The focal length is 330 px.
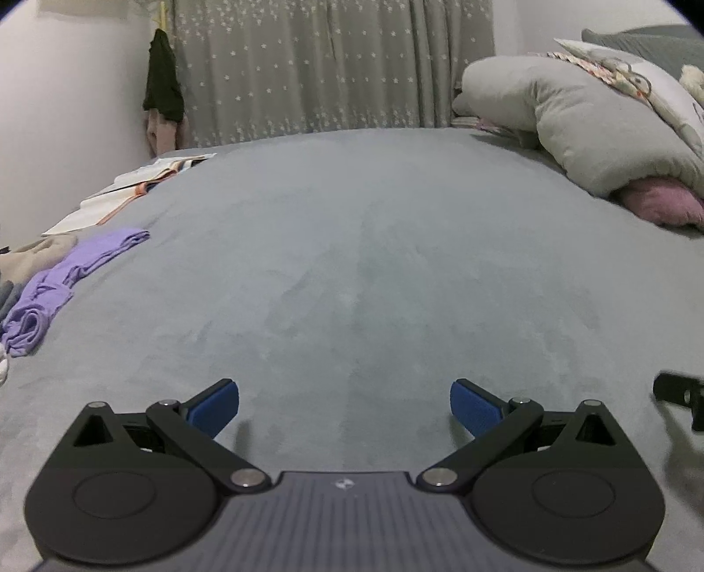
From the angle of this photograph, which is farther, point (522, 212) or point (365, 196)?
point (365, 196)

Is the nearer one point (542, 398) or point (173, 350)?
point (542, 398)

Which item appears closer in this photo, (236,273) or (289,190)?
(236,273)

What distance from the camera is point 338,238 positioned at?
33.5 cm

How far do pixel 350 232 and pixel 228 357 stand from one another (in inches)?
7.78

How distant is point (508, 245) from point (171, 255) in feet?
1.220

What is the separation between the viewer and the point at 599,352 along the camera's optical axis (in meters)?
0.171

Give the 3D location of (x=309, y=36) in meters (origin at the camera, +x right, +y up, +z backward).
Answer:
(-0.248, 1.796, -1.664)

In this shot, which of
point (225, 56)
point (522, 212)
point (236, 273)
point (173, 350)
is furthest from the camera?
point (225, 56)

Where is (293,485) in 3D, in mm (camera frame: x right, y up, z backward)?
(-11, -36, -57)

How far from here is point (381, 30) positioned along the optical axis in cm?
162.3

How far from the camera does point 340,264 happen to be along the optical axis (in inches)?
11.31

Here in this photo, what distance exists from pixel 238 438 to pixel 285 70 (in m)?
2.376

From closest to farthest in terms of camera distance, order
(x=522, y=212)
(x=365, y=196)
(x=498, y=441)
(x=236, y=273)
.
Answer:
(x=498, y=441), (x=236, y=273), (x=522, y=212), (x=365, y=196)

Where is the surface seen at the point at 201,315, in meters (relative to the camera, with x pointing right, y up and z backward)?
(-0.115, -0.011, -0.241)

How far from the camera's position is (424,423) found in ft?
0.500

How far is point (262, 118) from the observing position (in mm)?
2011

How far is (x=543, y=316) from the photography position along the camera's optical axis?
0.208m

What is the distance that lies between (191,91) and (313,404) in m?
2.610

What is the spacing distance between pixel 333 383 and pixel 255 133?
2368 mm

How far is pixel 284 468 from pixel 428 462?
6.7 centimetres

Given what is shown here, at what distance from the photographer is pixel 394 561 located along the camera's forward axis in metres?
0.037

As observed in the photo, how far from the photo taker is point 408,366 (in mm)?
185
